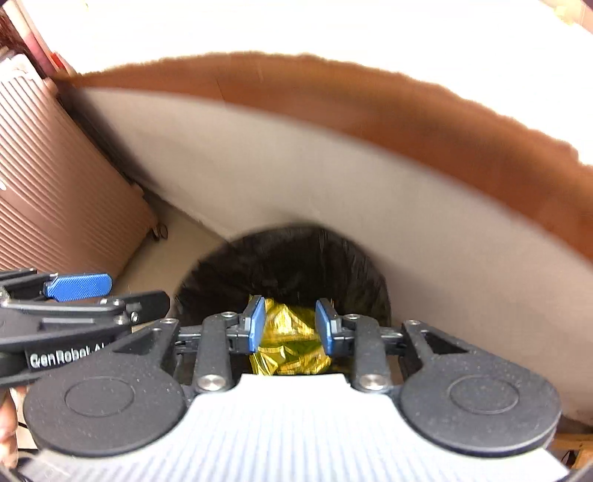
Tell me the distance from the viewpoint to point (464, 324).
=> 12.8 in.
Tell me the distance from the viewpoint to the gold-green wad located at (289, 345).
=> 16.0 in.
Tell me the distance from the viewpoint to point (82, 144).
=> 20.0 in.
